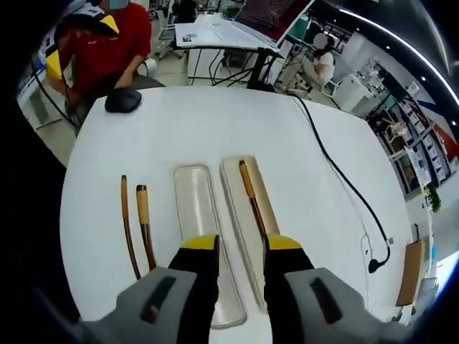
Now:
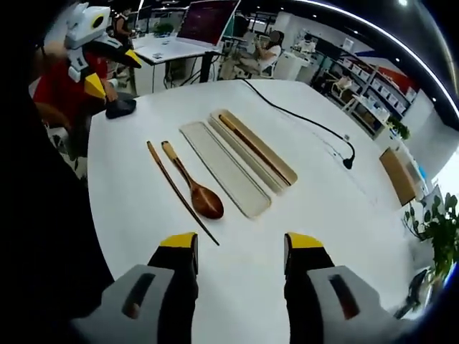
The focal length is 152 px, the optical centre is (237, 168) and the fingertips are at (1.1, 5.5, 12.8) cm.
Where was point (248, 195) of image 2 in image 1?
[222, 296]
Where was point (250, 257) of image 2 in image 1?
out of view
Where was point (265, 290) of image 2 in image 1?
out of view
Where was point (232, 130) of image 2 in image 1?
[248, 196]
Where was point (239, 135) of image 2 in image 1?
[254, 209]
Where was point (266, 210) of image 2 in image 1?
[236, 326]
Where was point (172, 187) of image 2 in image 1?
[130, 257]
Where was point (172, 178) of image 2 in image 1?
[134, 247]
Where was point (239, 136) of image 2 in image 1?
[254, 210]
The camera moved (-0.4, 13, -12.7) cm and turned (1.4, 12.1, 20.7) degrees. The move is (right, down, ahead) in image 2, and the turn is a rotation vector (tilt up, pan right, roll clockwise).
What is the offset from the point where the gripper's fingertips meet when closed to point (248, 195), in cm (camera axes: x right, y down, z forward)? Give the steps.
Same point in image 1: (222, 296)
Lens distortion: too large to triangulate
Depth by eye ~ 25.4 cm
Right of the camera = (x - centre x) * depth / focal length = (248 - 237) * 25.4 / 152 = 1.8 cm
Down from the camera = (y - centre y) * depth / focal length = (195 - 168) * 25.4 / 152 = 4.5 cm
Offset = (right, down, depth) - fingertips = (1.8, 4.5, 25.4) - (1.1, 5.5, 12.8) = (0.7, -1.0, 12.6) cm
Would the fingertips close on that exact spot? no
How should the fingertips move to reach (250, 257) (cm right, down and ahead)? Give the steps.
Same point in image 1: out of view, so can't triangulate
Depth by eye ~ 19.1 cm
Right of the camera ~ 1.9 cm
Down from the camera ~ 12.9 cm
Offset = (right, down, depth) - fingertips = (1.9, 12.9, 19.1) - (1.1, 5.5, 12.8) = (0.8, 7.4, 6.3) cm
Would the fingertips close on that exact spot? no
